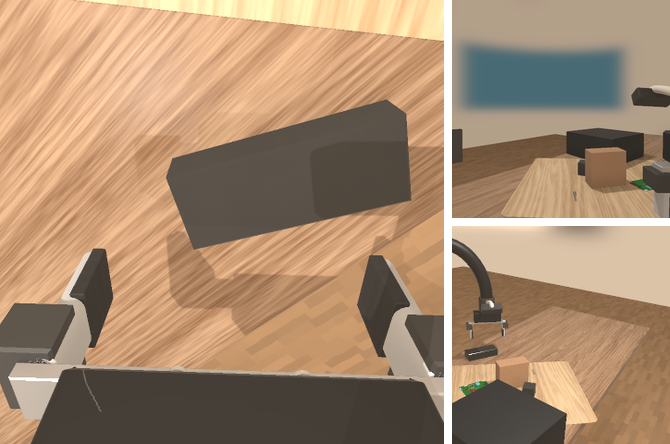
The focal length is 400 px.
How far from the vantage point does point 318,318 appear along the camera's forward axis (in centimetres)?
142.8

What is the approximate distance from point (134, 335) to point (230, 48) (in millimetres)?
202

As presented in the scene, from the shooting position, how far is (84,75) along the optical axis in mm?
195

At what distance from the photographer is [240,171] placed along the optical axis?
18.9 centimetres

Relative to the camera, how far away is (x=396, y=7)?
177 millimetres

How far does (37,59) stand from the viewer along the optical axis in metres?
0.191

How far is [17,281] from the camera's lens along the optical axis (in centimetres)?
26.2

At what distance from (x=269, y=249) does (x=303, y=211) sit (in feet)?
0.171

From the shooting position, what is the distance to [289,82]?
19.5 cm

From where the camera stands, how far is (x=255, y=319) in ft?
0.900

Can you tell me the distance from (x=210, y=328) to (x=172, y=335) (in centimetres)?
2.9

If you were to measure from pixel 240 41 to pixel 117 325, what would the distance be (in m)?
0.201

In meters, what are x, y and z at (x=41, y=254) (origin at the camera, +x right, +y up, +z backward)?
(-0.116, -0.021, -0.251)

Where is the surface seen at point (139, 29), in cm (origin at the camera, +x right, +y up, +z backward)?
(-3.8, 9.0, -18.4)

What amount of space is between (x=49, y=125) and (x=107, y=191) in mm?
46

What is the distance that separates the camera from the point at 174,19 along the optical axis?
182mm

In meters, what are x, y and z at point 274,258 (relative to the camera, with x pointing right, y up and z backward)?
(0.032, -0.023, -0.248)
